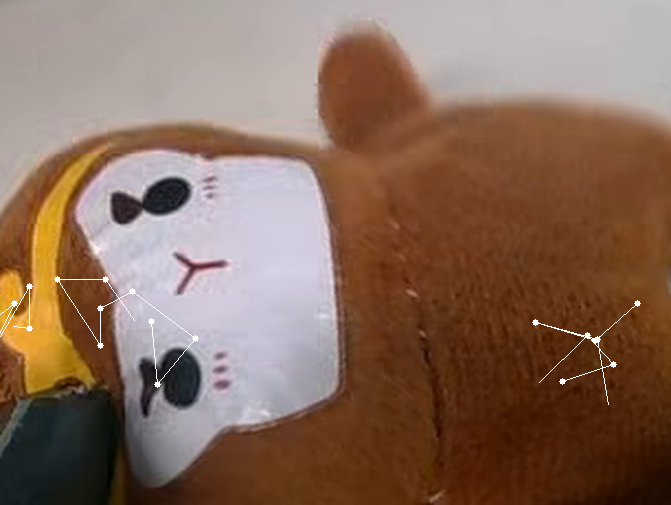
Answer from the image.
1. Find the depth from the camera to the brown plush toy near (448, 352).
That's 92 millimetres.
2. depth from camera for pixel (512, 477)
The depth is 94 millimetres.
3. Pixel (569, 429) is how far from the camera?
95 millimetres, roughly.
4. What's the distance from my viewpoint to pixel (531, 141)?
The camera is 110 millimetres from pixel (531, 141).
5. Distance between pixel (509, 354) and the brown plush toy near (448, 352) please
I get 7 millimetres.
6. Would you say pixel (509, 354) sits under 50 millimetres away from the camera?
no
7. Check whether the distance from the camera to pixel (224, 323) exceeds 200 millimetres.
no
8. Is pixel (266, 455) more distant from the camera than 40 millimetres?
yes
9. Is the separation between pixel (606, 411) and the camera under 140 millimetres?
yes
